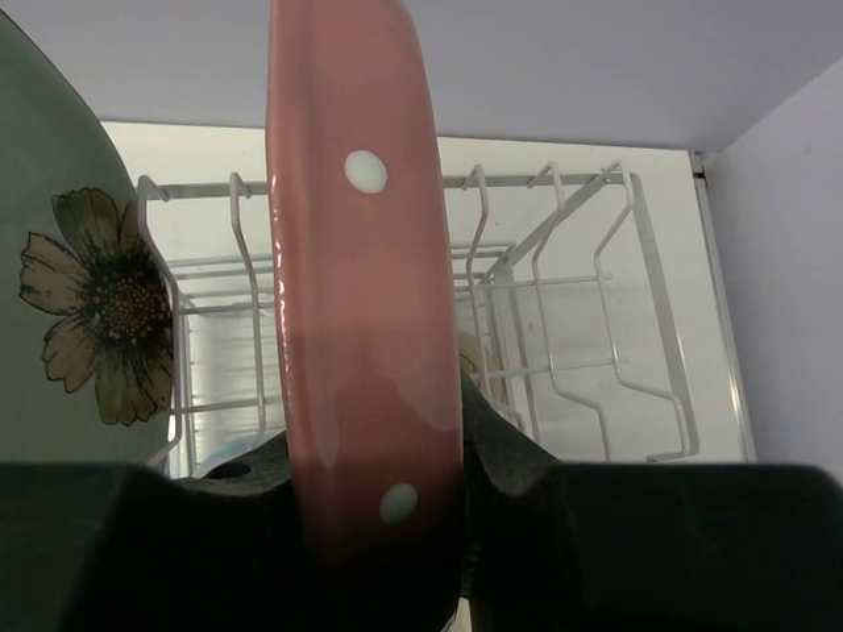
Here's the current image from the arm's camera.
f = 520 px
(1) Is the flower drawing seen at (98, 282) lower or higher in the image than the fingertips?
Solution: Higher.
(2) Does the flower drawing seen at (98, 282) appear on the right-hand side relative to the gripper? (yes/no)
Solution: No.
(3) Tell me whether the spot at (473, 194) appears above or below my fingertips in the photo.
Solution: Above.
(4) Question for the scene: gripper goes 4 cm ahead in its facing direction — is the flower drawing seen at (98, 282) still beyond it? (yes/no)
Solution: Yes.
